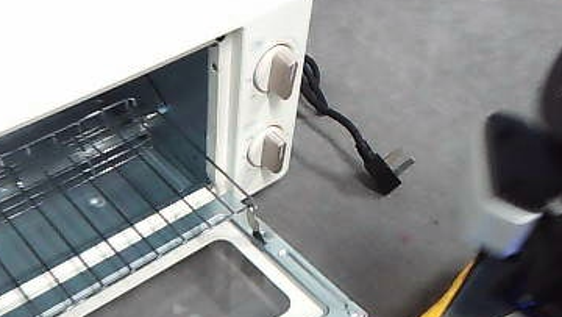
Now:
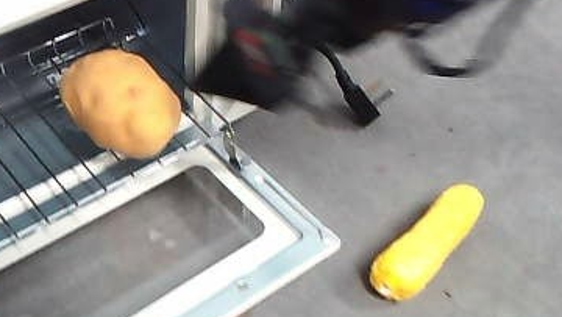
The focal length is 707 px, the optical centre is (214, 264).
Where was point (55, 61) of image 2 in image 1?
[78, 139]
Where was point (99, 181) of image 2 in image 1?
[122, 258]
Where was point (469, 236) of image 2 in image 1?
hidden
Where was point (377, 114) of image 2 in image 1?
[398, 183]
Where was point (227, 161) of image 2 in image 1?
[250, 235]
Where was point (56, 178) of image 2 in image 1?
[80, 256]
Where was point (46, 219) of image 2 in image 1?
[70, 298]
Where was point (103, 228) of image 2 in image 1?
[127, 303]
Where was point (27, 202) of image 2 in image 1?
[51, 280]
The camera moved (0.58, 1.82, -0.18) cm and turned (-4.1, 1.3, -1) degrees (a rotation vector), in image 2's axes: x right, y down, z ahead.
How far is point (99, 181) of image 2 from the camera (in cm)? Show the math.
In image 1: (122, 258)
Lens distortion: small
Without the rotation = (122, 258) rotated by (4.1, -1.3, 1) degrees = (106, 205)
Disparity in y = 205 − 181 = 24 px
Pixels from centre = 205 − 264 = -59 px
Depth = (focal length × move down − pixels from centre × move ahead) ÷ disparity = (707 × 1.82 − (-59) × (-0.18)) ÷ 24 = (1286.74 − 10.62) ÷ 24 = 1276.12 ÷ 24 = 53.2 cm
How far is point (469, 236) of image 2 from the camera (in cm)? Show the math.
In image 1: hidden, so can't triangulate
Depth ≈ 58.2 cm
